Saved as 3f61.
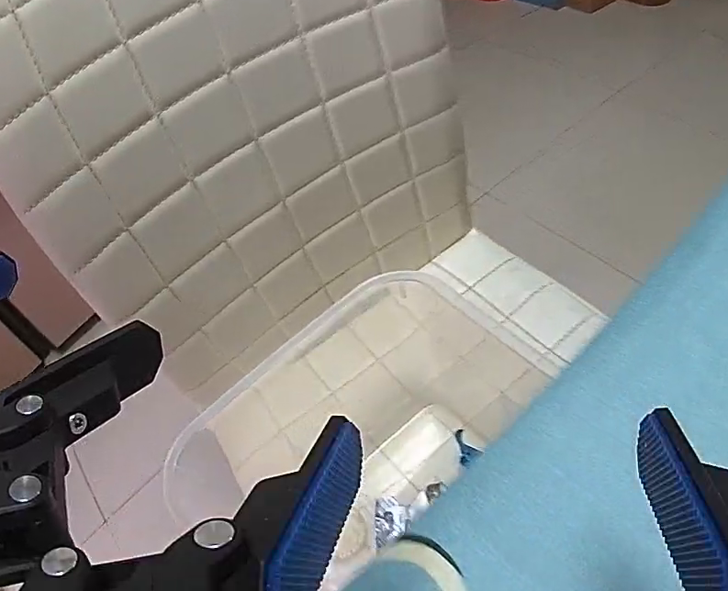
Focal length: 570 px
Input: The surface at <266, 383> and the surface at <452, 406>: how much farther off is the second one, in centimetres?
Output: 8.6 centimetres
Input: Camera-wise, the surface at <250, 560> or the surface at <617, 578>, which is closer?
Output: the surface at <250, 560>
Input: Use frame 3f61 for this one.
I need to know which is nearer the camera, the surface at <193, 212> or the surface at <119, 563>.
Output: the surface at <119, 563>
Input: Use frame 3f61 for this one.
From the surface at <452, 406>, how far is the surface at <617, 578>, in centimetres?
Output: 37.5 centimetres
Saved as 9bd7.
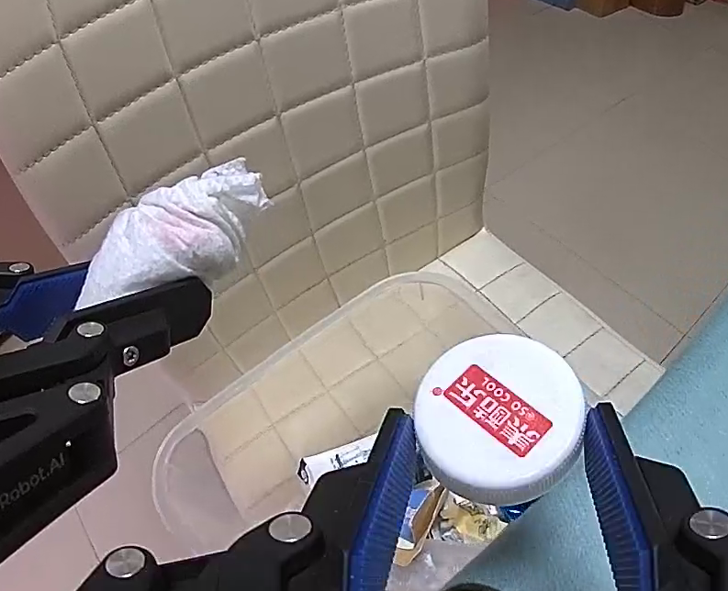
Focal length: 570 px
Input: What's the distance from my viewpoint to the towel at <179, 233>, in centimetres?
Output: 15.6 centimetres
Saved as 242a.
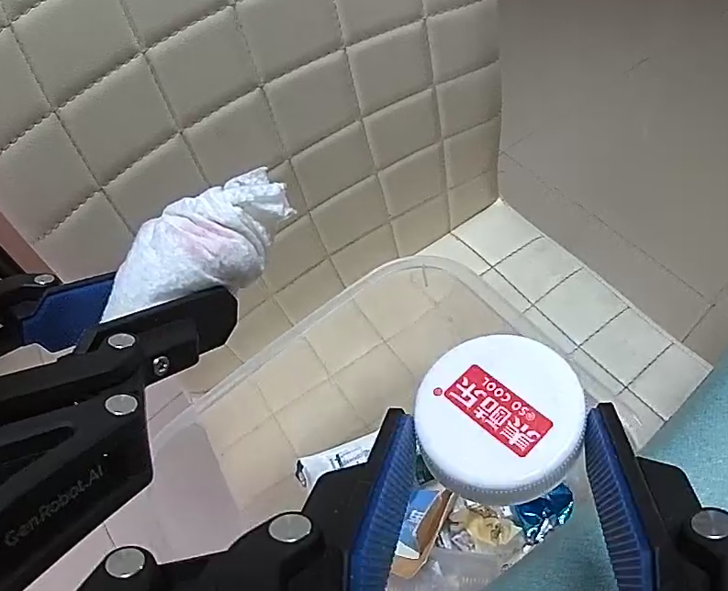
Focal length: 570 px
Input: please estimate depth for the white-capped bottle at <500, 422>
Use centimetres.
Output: 11.7 centimetres
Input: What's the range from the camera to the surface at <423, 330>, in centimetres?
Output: 43.4 centimetres
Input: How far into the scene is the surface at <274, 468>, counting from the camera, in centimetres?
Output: 47.3 centimetres
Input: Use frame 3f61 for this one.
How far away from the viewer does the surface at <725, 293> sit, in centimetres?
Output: 19.8 centimetres
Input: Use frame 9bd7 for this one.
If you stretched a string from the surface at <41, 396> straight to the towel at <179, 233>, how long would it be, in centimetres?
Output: 6.8 centimetres
